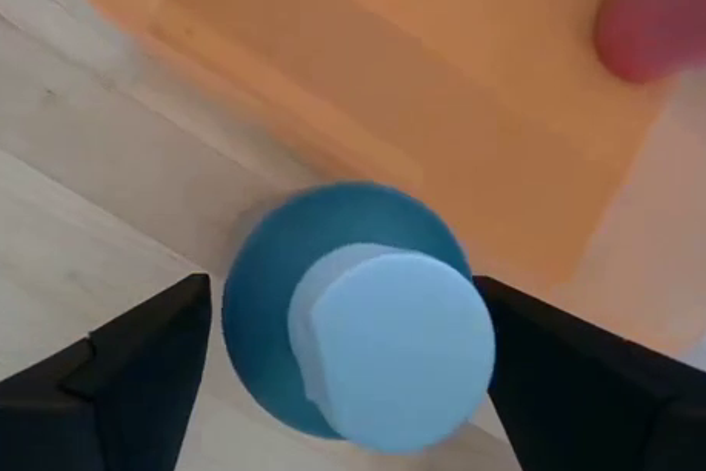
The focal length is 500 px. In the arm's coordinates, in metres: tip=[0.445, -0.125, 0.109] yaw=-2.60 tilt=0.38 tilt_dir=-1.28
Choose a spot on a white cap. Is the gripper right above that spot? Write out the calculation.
White cap: at (392, 345)
Going straight down, the gripper lands at: (345, 296)
Gap right in the image ~ 0.002 m
Gap up in the image ~ -0.003 m
Image right, in the arm's axes = (cos(yaw), sin(yaw)) = (cos(-2.60), sin(-2.60)) = (-0.857, -0.516)
Image up, in the arm's axes = (-sin(yaw), cos(yaw)) = (0.516, -0.857)
Move = gap right * image right + gap up * image up = 0.002 * (-0.857, -0.516) + (-0.003) * (0.516, -0.857) = (-0.003, 0.002) m
Goal = tip + move = (0.445, -0.125) + (-0.003, 0.002) = (0.442, -0.123) m
Distance to move = sqrt((-0.003)**2 + 0.002**2) = 0.004 m
Lined up (within 0.02 m)? 0.004 < 0.02, so yes
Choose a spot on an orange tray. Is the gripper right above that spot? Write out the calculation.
Orange tray: at (423, 79)
Going straight down, the gripper lands at: (345, 296)
Gap right in the image ~ 0.061 m
Gap up in the image ~ 0.082 m
Image right, in the arm's axes = (cos(yaw), sin(yaw)) = (cos(-2.60), sin(-2.60)) = (-0.857, -0.516)
Image up, in the arm's axes = (-sin(yaw), cos(yaw)) = (0.516, -0.857)
Move = gap right * image right + gap up * image up = 0.061 * (-0.857, -0.516) + 0.082 * (0.516, -0.857) = (-0.010, -0.102) m
Goal = tip + move = (0.445, -0.125) + (-0.010, -0.102) = (0.435, -0.227) m
Distance to move = sqrt((-0.010)**2 + (-0.102)**2) = 0.102 m
Lined up (within 0.02 m)? 0.102 >= 0.02, so no
